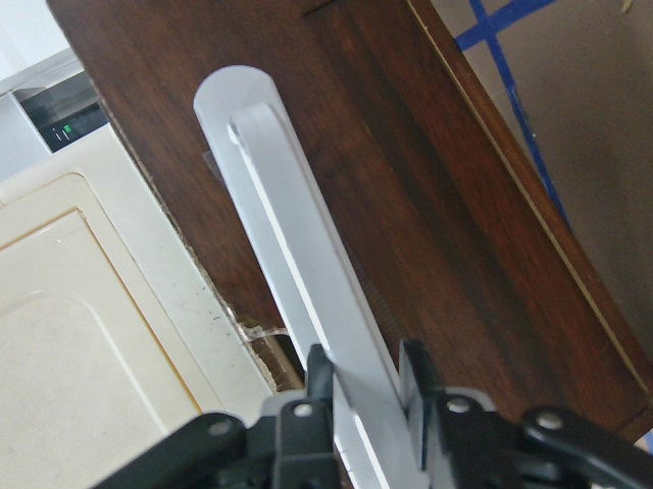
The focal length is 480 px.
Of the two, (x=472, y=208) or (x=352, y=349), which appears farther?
(x=472, y=208)

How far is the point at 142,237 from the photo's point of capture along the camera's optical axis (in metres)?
0.27

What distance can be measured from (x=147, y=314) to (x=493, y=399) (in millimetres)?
206

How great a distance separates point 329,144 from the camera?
0.19 metres

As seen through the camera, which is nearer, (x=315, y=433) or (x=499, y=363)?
(x=315, y=433)

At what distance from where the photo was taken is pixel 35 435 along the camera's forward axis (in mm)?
258

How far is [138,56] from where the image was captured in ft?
0.58

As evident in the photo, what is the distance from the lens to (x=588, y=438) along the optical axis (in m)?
0.10

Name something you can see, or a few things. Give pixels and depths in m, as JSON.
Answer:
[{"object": "handle", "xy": [297, 265], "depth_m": 0.135}]

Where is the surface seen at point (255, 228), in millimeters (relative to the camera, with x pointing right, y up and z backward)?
(-26, 5, -154)

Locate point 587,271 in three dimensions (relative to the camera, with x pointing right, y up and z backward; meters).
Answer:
(0.156, -0.018, -0.294)

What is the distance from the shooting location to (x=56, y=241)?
0.27 meters

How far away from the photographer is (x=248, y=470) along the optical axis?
0.10 metres

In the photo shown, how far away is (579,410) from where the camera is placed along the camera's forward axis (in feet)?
0.95

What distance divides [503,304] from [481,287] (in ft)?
0.06

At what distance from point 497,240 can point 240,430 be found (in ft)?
0.74

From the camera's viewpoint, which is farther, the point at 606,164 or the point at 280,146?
the point at 606,164

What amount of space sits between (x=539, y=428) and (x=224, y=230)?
12.0 cm
